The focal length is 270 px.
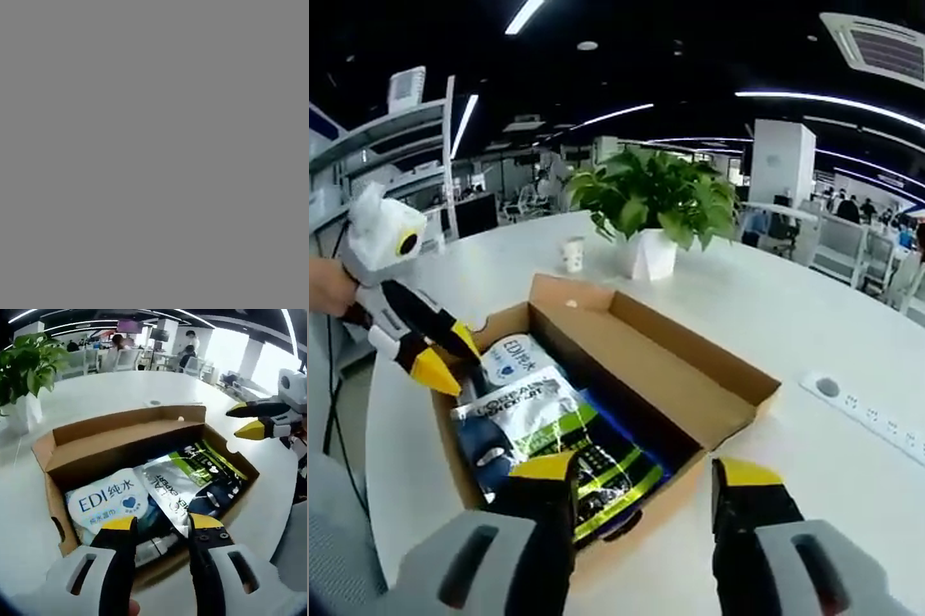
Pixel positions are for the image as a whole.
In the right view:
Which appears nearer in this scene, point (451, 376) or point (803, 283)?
point (451, 376)

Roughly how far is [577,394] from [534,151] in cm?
719.6

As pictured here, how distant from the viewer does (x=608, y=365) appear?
0.795 feet

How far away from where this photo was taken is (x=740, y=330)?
1.416ft

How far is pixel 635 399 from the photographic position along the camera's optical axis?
206 mm

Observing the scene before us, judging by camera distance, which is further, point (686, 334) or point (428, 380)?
point (686, 334)

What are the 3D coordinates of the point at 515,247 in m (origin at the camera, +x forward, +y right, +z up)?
(0.973, -0.393, 0.238)

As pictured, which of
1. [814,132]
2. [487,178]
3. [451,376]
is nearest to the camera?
[451,376]

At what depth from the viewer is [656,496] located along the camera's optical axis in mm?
123

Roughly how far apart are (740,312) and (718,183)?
0.907ft

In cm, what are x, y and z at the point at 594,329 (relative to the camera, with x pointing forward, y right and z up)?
(34.0, -2.8, -2.7)

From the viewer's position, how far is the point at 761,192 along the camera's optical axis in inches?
178.36

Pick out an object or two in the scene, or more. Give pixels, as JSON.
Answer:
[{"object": "open brown cardboard shoe box", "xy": [645, 385]}]

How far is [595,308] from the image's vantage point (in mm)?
438

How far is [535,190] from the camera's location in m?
5.282

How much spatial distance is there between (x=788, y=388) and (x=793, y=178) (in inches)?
215.03

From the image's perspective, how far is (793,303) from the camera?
523 mm

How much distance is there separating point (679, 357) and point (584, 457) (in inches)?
8.18
